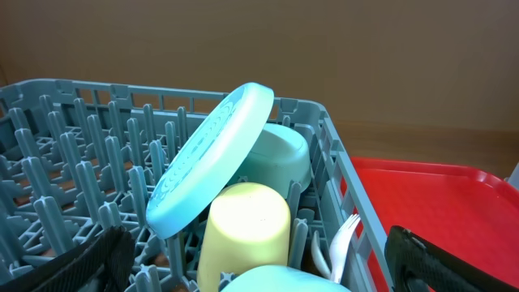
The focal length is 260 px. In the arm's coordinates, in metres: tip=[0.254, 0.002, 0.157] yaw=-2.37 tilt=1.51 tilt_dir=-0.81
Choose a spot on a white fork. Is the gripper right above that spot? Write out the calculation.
White fork: pixel (347, 235)
Spot straight below the gripper: below the picture
Offset right in the picture ≈ 0.084 m
Offset up in the picture ≈ 0.092 m
Picture right, in the arm's axes = (cos(yaw), sin(yaw)) = (cos(-2.37), sin(-2.37)) = (-0.717, -0.697)
Picture up, in the arm's axes = (-sin(yaw), cos(yaw)) = (0.697, -0.717)
Move = offset right × picture right + offset up × picture up = 0.084 × (-0.717, -0.697) + 0.092 × (0.697, -0.717) = (0.004, -0.125) m
Target = tip + move = (0.254, 0.002) + (0.004, -0.125) = (0.258, -0.123) m
Length of the move = √(0.004² + (-0.125)²) = 0.125 m
Lined up (within 0.02 m)? 0.125 ≥ 0.02, so no
